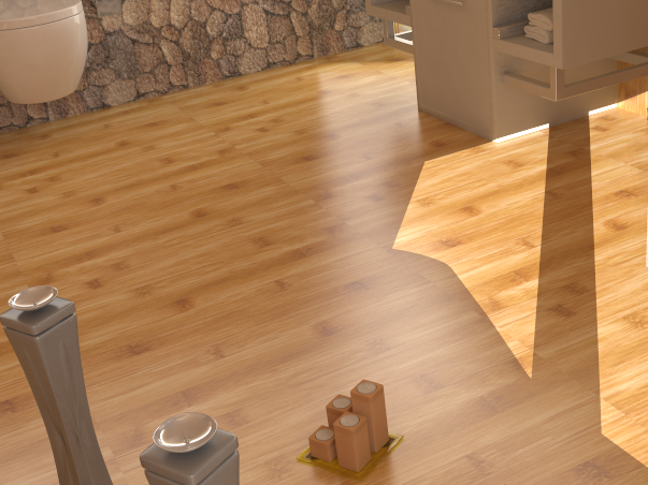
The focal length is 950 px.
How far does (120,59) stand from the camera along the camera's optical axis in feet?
12.8

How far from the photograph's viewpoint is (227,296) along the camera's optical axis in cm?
231

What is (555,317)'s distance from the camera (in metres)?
2.05

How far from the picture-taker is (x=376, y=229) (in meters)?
2.57

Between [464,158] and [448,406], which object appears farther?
[464,158]

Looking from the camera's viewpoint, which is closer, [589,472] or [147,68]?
[589,472]

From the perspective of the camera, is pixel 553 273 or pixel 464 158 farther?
pixel 464 158

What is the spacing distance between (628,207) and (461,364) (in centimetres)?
85

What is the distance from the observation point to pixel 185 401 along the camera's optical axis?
1923 mm

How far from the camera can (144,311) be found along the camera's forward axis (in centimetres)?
229

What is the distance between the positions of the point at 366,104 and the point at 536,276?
152 cm

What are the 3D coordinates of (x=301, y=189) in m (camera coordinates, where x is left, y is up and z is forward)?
(0.07, 0.16, 2.89)

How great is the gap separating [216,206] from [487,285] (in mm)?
967

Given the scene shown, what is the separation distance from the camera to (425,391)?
1859mm

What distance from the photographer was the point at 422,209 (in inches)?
104

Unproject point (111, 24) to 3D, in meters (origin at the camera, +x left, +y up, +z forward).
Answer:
(0.85, 0.88, 3.82)

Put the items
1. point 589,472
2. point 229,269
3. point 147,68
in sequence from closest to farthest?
point 589,472 < point 229,269 < point 147,68

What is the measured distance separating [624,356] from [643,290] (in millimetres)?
280

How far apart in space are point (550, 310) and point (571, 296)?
3.0 inches

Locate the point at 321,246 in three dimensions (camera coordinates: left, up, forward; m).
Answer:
(0.01, -0.01, 2.51)

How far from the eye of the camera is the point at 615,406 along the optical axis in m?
1.75

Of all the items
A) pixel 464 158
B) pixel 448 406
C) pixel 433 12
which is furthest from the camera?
pixel 433 12

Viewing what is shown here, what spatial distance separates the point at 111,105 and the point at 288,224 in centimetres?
158
